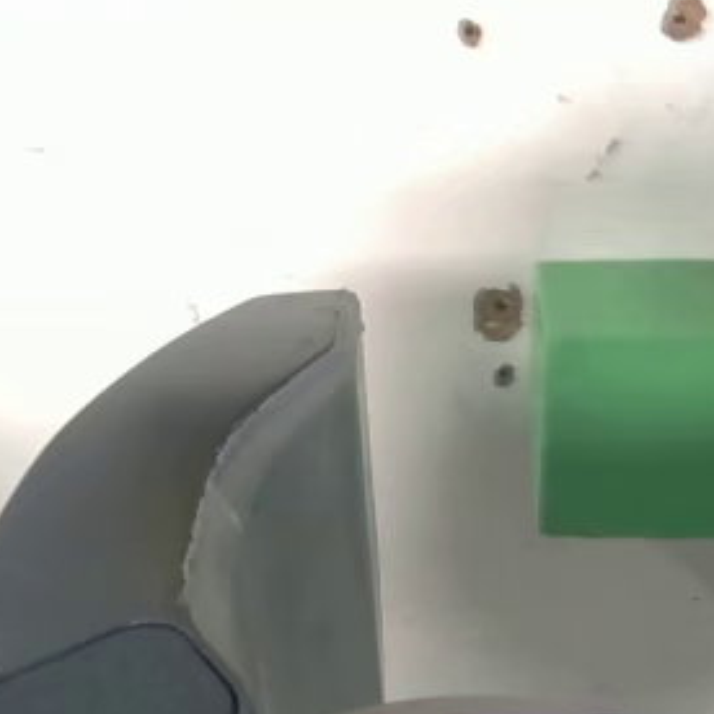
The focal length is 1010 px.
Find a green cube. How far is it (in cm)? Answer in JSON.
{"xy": [653, 402], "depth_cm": 16.9}
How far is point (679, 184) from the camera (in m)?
0.194
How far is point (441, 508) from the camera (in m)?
0.231
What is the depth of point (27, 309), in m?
0.220
